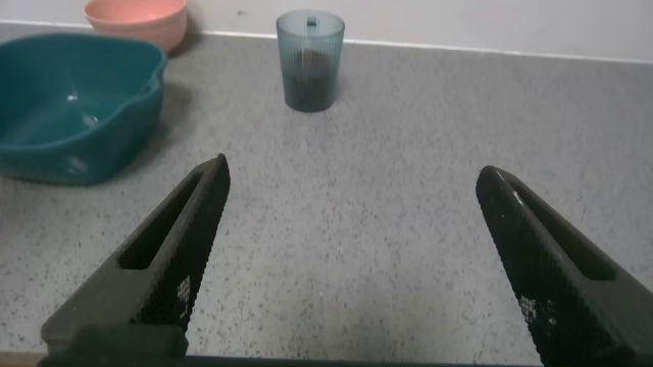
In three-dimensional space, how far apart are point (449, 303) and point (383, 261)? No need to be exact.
A straight line from point (449, 303) to point (383, 261) would be 6 centimetres long.
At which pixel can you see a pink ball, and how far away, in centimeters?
I don't see the pink ball anywhere in the frame.
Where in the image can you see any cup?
(310, 61)
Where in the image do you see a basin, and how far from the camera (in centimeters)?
(70, 102), 44 centimetres
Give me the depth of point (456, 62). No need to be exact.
The estimated depth of point (456, 62) from the camera is 56 centimetres.
